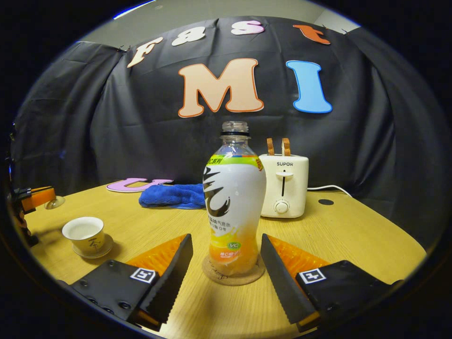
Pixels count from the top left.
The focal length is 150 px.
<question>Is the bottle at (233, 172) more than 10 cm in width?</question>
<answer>Nope.</answer>
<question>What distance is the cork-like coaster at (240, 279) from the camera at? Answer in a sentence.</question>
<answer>The estimated depth of the cork-like coaster at (240, 279) from the camera is 15.7 cm.</answer>
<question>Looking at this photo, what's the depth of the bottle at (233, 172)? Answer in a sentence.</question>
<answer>Looking through the camera, the bottle at (233, 172) is about 12.5 cm away.</answer>
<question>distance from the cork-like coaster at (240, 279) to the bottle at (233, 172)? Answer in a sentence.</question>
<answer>A string stretched from the cork-like coaster at (240, 279) to the bottle at (233, 172) would measure 16.7 cm.</answer>
